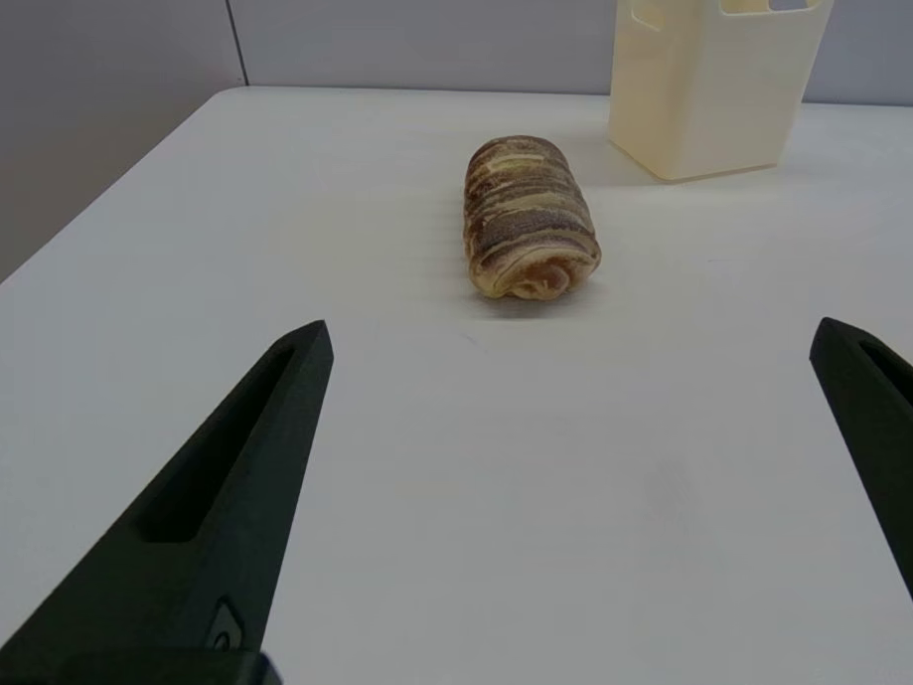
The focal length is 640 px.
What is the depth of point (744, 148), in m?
0.452
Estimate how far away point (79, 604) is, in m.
0.064
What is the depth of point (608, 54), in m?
0.568
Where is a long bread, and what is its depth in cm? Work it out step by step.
Position in the image: (529, 219)
Edges: (463, 218), (591, 218)
Span in the image = 591 - 463 = 128 px
True span ≈ 6.9 cm
Depth = focal length · true span / span in the image = 640 · 6.9 / 128 = 34.5 cm
